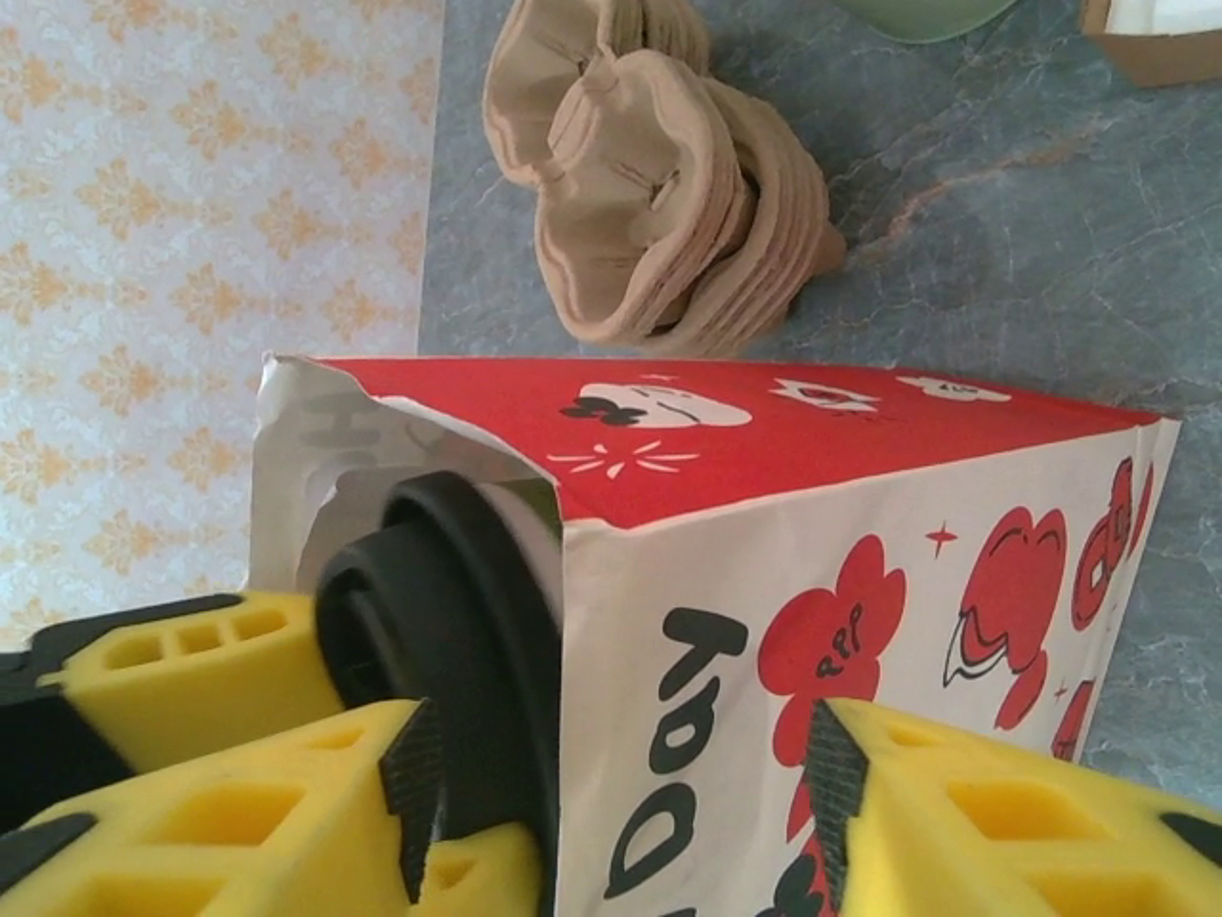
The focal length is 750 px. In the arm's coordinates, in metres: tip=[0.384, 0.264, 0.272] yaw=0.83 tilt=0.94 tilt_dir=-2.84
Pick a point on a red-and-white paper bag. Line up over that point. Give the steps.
Red-and-white paper bag: pixel (791, 535)
Spot straight below the gripper: (1180, 537)
Error right in the picture ≈ -0.003 m
Error up in the picture ≈ 0.021 m
Picture right, in the arm's axes = (cos(yaw), sin(yaw)) = (cos(0.83), sin(0.83)) = (0.675, 0.738)
Picture up, in the arm's axes = (-sin(yaw), cos(yaw)) = (-0.738, 0.675)
Move = error right × picture right + error up × picture up = -0.003 × (0.675, 0.738) + 0.021 × (-0.738, 0.675) = (-0.018, 0.012) m
Target = tip + move = (0.384, 0.264) + (-0.018, 0.012) = (0.366, 0.276) m
Distance to move = √((-0.018)² + 0.012²) = 0.022 m
Already lined up (within 0.02 m)? 0.022 ≥ 0.02, so no
